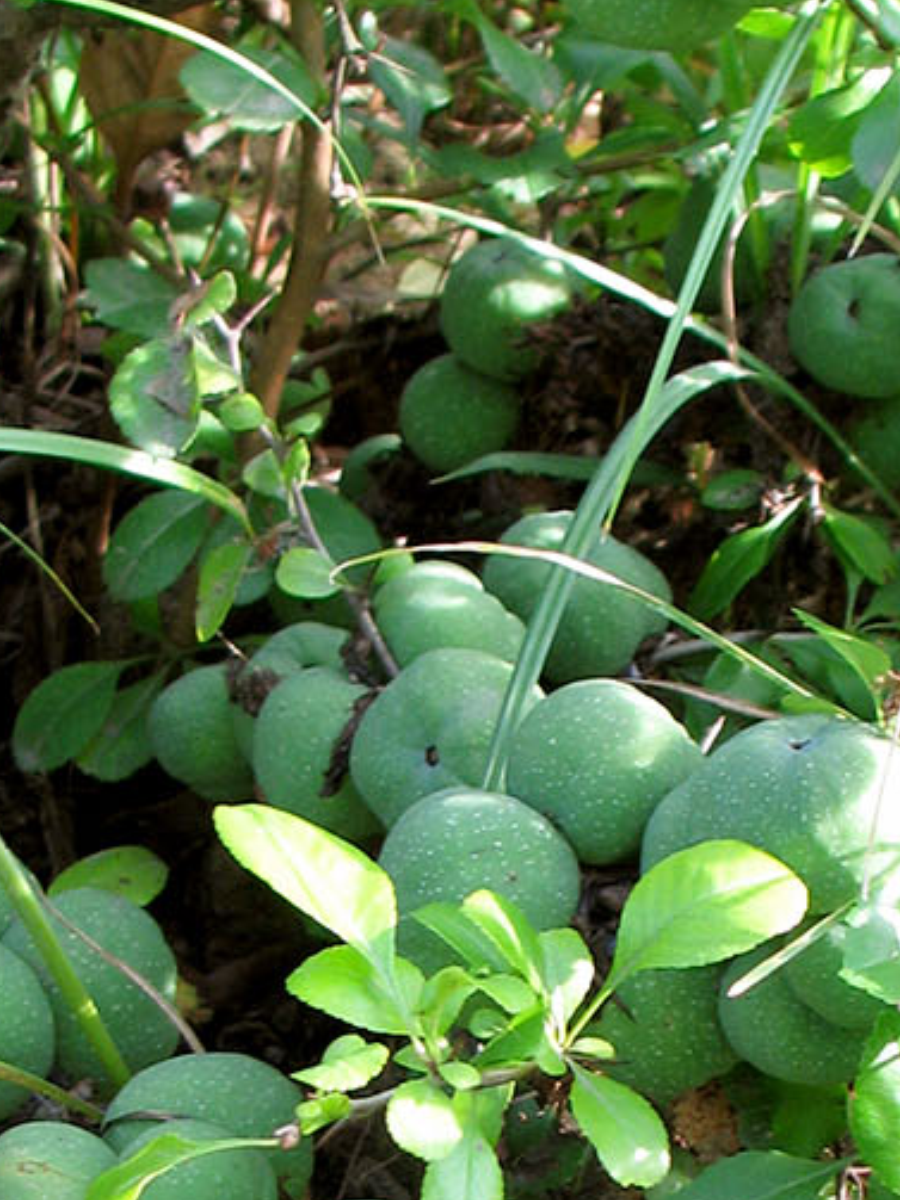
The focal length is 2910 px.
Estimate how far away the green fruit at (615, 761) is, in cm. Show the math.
Endpoints: (648, 695), (553, 824)
Real size ≈ 3.2 cm
Size in the image = √((648 - 553)² + (824 - 695)²) = 160 px
Depth = focal length × real size / size in the image = 2910 × 3.2 / 160 = 58.2 cm
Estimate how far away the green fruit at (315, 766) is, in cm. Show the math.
Endpoints: (338, 668), (339, 836)
Real size ≈ 3.7 cm
Size in the image = √((339 - 338)² + (836 - 668)²) = 168 px
Depth = focal length × real size / size in the image = 2910 × 3.7 / 168 = 64.1 cm
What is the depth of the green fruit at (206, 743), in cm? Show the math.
Endpoints: (213, 664), (214, 803)
Real size ≈ 3.3 cm
Size in the image = √((214 - 213)² + (803 - 664)²) = 139 px
Depth = focal length × real size / size in the image = 2910 × 3.3 / 139 = 69.1 cm
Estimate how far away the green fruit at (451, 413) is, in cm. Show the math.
Endpoints: (397, 413), (520, 413)
Real size ≈ 3.2 cm
Size in the image = 520 - 397 = 123 px
Depth = focal length × real size / size in the image = 2910 × 3.2 / 123 = 75.7 cm
